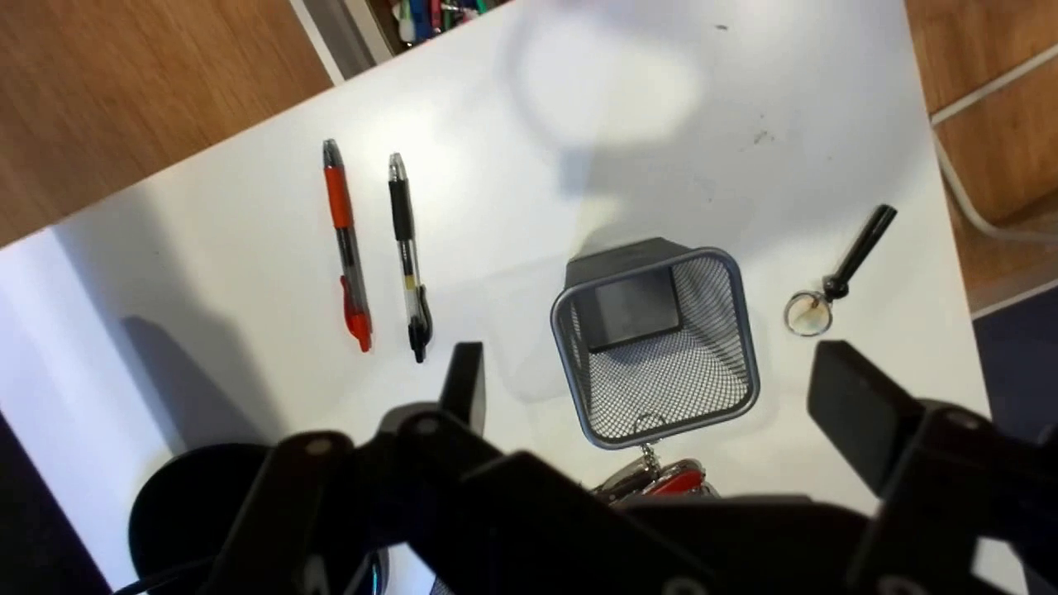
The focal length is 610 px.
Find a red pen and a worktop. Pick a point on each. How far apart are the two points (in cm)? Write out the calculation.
Red pen: at (346, 240), depth ≈ 39.7 cm
Worktop: at (512, 190), depth ≈ 39.7 cm
Difference in the image plane ≈ 11.4 cm
Depth difference = 39.7 - 39.7 = 0.0 cm
Distance = sqrt(difference in the image plane^2 + depth difference^2) = sqrt(11.4^2 + 0.0^2) = 11.4 cm
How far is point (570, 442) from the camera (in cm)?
45.8
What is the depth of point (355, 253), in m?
0.41
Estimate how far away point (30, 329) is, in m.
0.42
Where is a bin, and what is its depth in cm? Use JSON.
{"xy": [661, 364], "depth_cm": 41.5}
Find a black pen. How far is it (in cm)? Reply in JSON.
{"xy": [404, 235], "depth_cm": 39.7}
